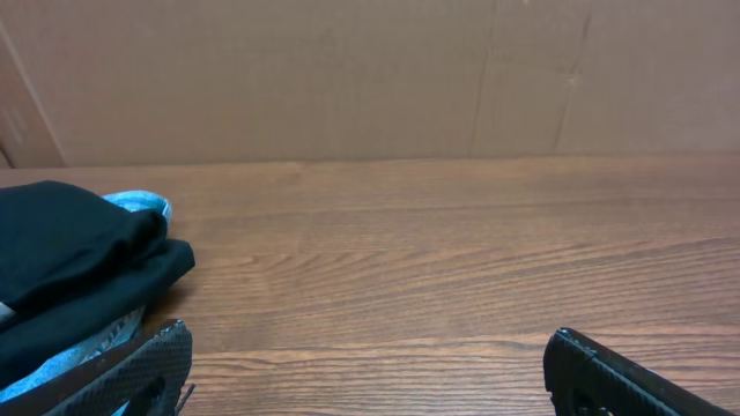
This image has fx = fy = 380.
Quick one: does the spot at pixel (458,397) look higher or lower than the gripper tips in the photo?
lower
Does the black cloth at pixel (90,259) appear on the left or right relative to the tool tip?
left
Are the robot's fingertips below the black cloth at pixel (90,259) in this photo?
yes
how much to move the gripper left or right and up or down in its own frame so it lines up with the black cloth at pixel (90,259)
left 18.9 cm, down 6.9 cm
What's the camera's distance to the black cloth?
25.1 cm
